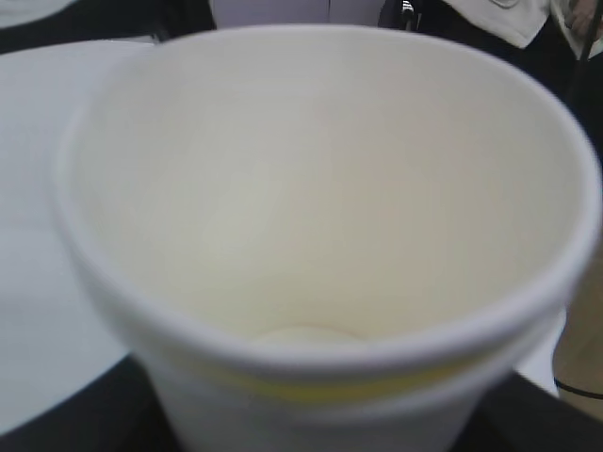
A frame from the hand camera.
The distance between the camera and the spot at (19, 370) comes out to 237 millimeters.
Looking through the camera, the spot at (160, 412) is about 74 millimeters away.
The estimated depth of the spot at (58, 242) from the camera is 312 millimeters.
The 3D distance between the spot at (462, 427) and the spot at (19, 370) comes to 239 millimeters.
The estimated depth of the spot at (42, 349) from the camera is 247 millimeters.
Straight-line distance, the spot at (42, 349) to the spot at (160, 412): 211 millimeters.
